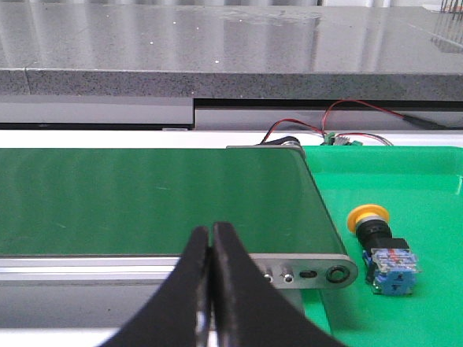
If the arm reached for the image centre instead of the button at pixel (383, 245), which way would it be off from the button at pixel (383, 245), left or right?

Left.

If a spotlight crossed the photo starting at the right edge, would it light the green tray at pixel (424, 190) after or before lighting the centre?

Before.

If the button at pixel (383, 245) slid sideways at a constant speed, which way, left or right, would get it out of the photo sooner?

Right.

